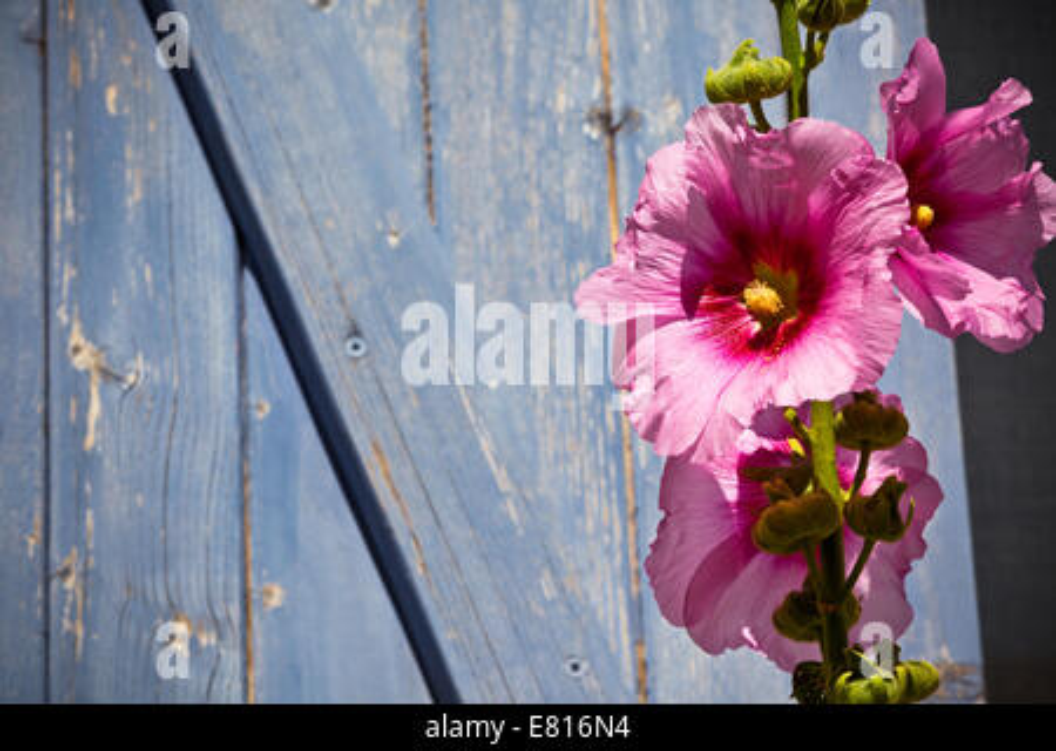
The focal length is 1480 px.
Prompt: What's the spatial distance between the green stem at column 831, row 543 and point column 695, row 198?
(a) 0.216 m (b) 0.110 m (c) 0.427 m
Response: b

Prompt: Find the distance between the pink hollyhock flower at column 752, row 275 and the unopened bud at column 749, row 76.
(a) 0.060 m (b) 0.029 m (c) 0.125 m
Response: a

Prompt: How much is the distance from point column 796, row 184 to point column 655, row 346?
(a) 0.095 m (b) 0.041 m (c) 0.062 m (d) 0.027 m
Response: c

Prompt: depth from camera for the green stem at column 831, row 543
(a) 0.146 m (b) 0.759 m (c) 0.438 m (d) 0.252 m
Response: c

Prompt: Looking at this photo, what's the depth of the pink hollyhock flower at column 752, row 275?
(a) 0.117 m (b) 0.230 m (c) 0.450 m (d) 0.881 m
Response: c

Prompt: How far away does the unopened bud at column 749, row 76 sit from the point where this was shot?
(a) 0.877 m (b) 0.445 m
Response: b

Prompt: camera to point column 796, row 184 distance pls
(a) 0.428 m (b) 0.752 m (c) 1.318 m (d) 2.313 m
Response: a

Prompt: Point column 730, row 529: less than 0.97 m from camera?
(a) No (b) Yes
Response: b

